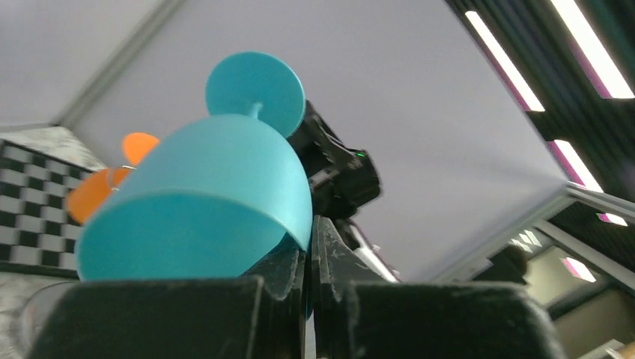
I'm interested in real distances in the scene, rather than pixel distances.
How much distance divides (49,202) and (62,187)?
59 mm

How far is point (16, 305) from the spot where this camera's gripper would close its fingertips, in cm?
63.2

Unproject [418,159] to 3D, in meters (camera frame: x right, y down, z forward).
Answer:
(0.264, -0.062, 0.857)

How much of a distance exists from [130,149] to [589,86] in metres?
3.082

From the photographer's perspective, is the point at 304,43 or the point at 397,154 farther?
the point at 397,154

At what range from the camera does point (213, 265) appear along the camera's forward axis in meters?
0.149

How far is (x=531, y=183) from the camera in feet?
2.829

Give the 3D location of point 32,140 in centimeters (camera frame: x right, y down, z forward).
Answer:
(-67.4, -9.9, 75.0)

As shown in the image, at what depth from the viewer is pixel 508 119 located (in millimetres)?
823

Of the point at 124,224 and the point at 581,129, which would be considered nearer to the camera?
the point at 124,224

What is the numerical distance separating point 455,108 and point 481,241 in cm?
38.2

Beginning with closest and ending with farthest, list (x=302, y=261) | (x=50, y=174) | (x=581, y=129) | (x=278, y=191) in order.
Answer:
(x=302, y=261) < (x=278, y=191) < (x=50, y=174) < (x=581, y=129)

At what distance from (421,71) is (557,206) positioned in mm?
521

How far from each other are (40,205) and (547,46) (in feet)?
10.400

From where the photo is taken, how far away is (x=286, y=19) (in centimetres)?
79.0

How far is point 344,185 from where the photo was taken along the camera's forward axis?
41.5 centimetres

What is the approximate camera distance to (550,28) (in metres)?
2.327

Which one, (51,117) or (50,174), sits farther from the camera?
(51,117)

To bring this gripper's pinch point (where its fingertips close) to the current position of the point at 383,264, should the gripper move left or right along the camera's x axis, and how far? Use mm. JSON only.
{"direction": "right", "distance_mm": 111}

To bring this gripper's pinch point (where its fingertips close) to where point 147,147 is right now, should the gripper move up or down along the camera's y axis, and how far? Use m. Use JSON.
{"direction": "up", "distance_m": 0.072}

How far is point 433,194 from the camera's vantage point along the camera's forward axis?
0.880 metres

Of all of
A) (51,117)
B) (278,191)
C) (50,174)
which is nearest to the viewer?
(278,191)

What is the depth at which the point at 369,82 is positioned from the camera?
815 mm

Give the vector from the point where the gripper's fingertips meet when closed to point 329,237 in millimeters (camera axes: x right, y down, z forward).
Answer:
(6, 0, -39)

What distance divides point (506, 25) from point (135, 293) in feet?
11.146

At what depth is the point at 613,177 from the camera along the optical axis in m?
2.835

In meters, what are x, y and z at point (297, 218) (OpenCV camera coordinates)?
(-0.007, 0.012, 0.109)
